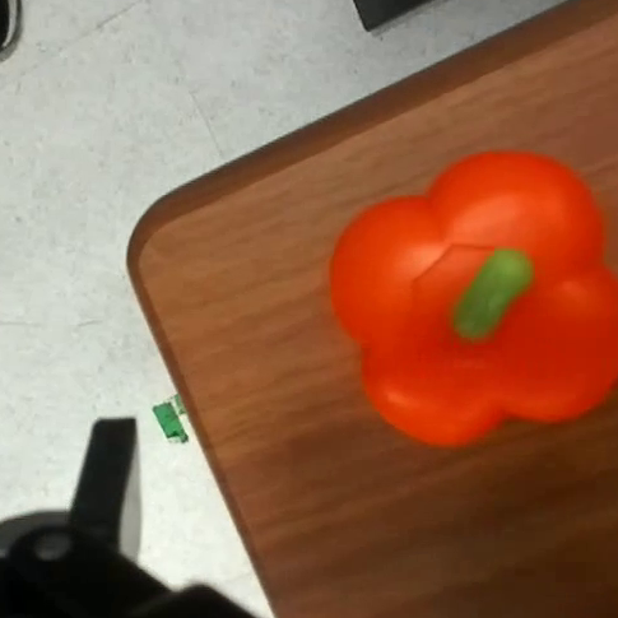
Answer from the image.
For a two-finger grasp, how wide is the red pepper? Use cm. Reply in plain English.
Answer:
Edge to edge, the red pepper spans 4.0cm.
